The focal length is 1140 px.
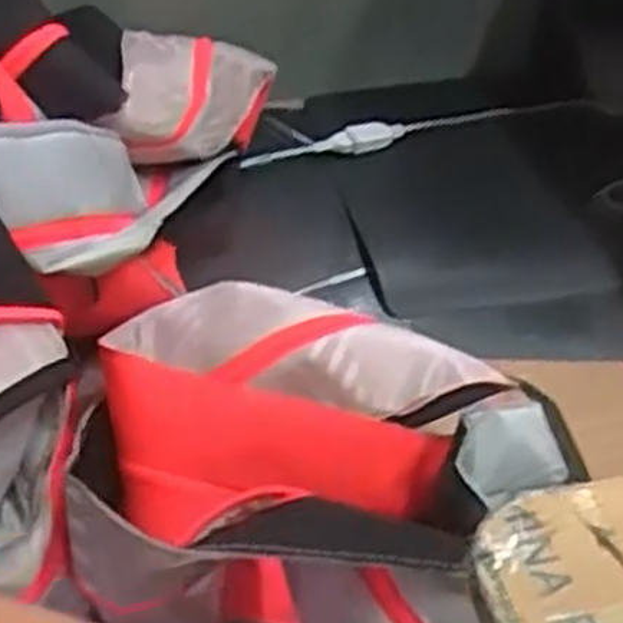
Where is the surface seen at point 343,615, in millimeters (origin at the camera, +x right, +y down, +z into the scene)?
(14, 143, 542)

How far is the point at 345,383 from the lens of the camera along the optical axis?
657 mm

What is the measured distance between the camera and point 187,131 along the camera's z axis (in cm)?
86.7

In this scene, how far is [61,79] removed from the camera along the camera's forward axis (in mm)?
734

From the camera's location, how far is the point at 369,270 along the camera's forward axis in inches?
34.36

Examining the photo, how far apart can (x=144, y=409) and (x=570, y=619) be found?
321 mm

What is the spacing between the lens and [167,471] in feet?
2.086

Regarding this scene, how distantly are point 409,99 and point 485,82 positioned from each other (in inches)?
2.86

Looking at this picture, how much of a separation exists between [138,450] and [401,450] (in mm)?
149

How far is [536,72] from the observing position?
3.507ft

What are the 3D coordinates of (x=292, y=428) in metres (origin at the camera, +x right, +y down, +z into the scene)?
(-0.012, 0.065, 0.634)

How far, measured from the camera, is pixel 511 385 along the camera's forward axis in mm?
673

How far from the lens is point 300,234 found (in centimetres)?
87.3

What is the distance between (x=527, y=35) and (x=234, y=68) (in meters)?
0.302

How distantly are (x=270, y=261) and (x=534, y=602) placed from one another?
0.499 meters

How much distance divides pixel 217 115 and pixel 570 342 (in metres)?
0.316

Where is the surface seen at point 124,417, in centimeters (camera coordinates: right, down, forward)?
(-10.7, 6.0, 64.0)

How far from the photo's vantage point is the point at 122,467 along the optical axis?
63.9cm
